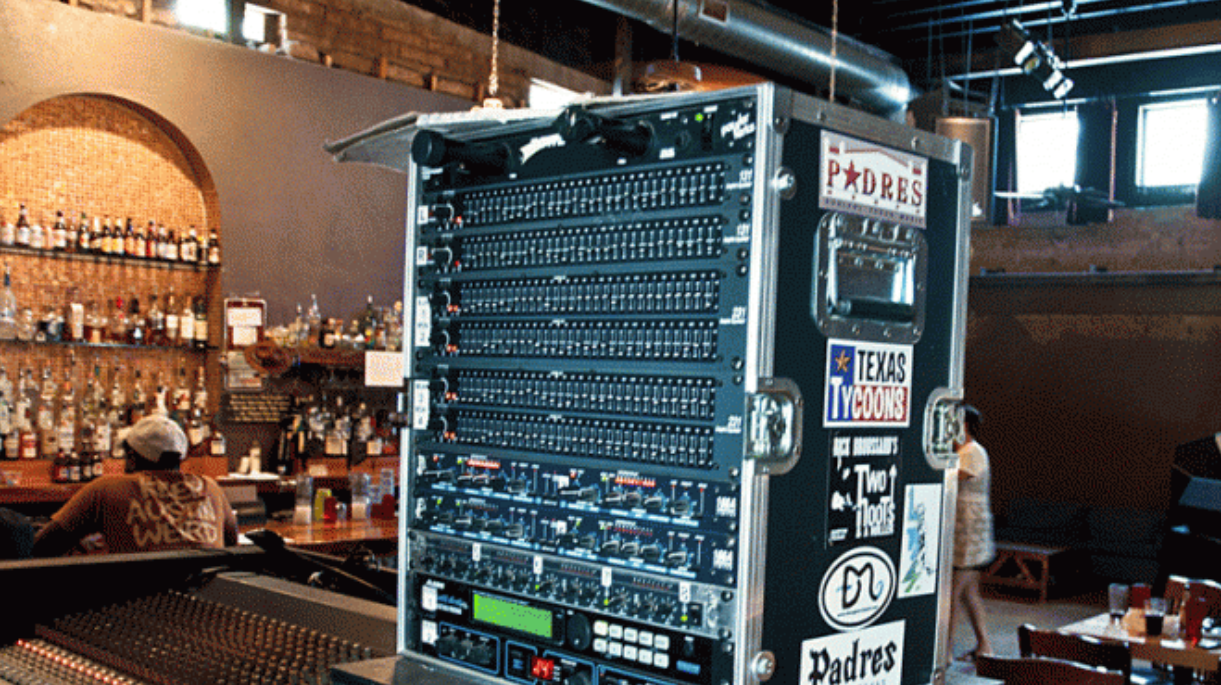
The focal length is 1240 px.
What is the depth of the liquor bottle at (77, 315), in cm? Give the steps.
Edge pixels: (74, 288), (78, 342)
Real size ~ 26.4 cm
Size in the image = sqrt((78 - 74)**2 + (342 - 288)**2) = 54 px
Depth = focal length * real size / size in the image = 1240 * 26.4 / 54 = 606.2 cm
